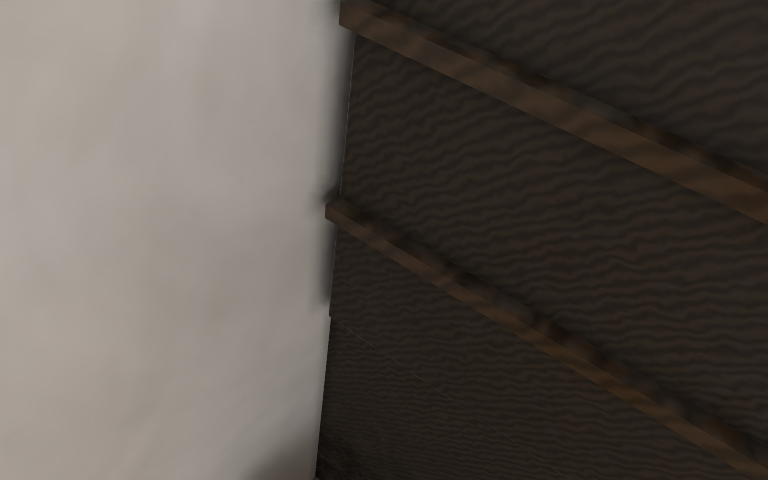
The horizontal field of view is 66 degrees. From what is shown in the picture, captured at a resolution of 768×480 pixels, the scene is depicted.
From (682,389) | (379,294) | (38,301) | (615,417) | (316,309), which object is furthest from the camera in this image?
(316,309)

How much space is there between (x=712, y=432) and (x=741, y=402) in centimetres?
5.3

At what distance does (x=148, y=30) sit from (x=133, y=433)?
1.941ft

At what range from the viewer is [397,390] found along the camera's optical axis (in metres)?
1.309

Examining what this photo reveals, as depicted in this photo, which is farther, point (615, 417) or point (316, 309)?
point (316, 309)

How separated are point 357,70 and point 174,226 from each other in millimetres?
311

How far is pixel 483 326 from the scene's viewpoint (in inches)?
36.40

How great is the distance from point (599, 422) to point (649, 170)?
43.7cm

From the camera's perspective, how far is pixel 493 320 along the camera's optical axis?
2.812 ft

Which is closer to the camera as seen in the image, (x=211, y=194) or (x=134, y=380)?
(x=211, y=194)

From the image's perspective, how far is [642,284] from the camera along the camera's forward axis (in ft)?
2.331

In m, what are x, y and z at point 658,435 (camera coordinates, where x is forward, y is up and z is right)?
(0.832, -0.275, 0.385)

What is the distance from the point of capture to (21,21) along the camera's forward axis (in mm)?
441

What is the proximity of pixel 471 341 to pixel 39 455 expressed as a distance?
617 mm

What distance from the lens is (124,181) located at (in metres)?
0.604

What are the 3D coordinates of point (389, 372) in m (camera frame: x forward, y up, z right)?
(1.287, -0.288, 0.012)

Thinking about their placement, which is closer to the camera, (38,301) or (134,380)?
(38,301)

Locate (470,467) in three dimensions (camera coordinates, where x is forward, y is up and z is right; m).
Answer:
(1.306, -0.502, 0.191)

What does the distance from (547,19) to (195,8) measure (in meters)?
0.349

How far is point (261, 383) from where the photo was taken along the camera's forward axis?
1166 mm

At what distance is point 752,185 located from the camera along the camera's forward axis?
0.546 metres

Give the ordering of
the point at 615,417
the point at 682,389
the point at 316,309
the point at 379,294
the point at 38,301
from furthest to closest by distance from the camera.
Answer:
the point at 316,309, the point at 379,294, the point at 615,417, the point at 682,389, the point at 38,301

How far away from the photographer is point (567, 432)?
37.26 inches
